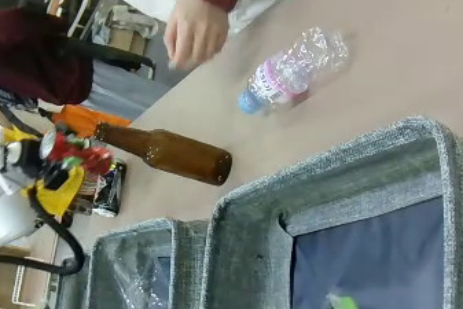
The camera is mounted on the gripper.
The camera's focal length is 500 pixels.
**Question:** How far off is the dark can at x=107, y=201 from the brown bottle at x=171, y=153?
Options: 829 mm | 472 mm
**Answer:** 472 mm

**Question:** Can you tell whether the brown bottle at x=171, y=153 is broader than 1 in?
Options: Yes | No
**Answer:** Yes

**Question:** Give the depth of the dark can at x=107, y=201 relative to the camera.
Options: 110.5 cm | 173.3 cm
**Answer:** 110.5 cm

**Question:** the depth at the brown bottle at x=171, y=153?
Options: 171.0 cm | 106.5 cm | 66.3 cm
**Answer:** 66.3 cm

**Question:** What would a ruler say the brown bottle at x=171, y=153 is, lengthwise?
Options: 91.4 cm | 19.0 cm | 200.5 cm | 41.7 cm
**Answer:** 19.0 cm

